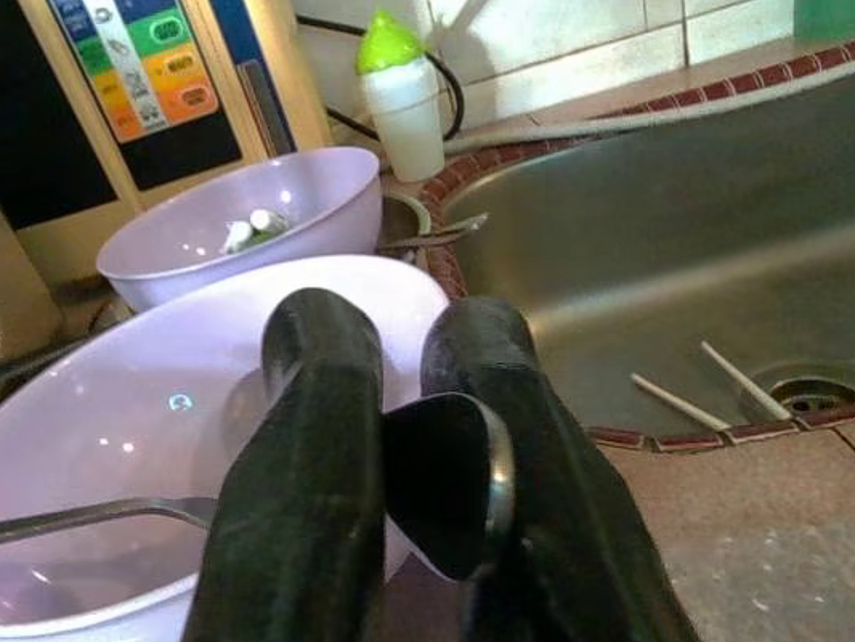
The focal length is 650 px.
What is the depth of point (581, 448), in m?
0.07
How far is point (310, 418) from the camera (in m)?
0.07
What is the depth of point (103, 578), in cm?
18.1
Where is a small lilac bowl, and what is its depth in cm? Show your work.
Location: (166, 254)
Opposite edges: (97, 263), (380, 190)
Apparent span = sqrt((380 - 97)**2 + (263 - 190)**2) = 292 px
Actual span ~ 13.6 cm
Depth = focal length * actual span / apparent span = 650 * 13.6 / 292 = 30.3 cm
